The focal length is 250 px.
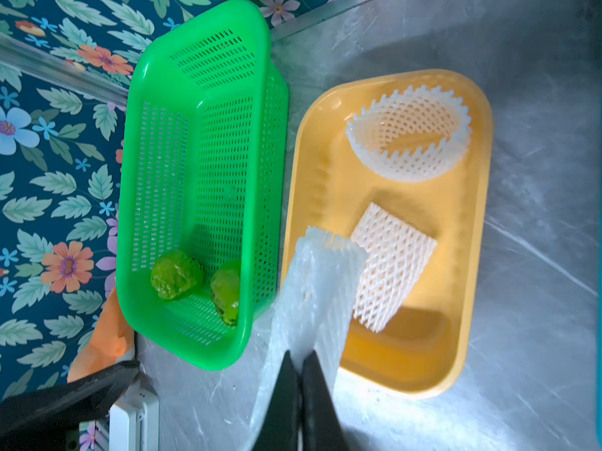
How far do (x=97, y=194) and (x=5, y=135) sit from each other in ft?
0.57

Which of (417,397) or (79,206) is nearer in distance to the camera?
(417,397)

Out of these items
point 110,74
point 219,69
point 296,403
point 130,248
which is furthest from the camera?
point 110,74

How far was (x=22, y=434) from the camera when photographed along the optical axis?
160 mm

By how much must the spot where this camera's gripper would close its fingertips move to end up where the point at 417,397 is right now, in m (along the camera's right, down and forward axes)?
(0.090, 0.073, 0.101)

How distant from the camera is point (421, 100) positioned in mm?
177

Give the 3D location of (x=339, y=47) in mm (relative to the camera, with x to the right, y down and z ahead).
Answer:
(47, -206, 310)

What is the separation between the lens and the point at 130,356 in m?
0.50

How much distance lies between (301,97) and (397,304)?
262mm

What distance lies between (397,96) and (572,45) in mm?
160

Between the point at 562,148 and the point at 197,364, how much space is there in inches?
15.26

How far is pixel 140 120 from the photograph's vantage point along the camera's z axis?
0.37 meters

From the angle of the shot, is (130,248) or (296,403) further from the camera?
(130,248)

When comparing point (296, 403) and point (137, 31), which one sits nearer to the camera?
point (296, 403)

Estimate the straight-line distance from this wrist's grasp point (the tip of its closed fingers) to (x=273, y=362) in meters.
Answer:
0.009

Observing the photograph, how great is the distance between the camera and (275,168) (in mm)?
311

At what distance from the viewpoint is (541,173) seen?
21.5cm

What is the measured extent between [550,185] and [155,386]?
25.43 inches

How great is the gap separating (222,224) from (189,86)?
21.2cm

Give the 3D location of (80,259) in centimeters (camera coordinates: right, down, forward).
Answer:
(-50.8, 7.3, 56.7)

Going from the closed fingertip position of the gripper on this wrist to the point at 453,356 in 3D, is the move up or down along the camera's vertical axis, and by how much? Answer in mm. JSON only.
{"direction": "down", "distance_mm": 42}

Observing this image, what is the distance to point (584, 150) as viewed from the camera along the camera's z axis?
203 mm

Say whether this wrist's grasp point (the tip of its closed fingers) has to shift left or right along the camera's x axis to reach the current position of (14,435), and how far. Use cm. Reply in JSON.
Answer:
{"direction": "left", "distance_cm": 17.8}

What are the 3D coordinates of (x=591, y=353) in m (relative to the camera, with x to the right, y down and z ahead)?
(0.219, 0.091, 0.200)

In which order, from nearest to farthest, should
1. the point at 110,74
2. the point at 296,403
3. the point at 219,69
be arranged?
the point at 296,403
the point at 219,69
the point at 110,74

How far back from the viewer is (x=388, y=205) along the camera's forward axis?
271 mm

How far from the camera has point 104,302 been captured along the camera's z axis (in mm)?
612
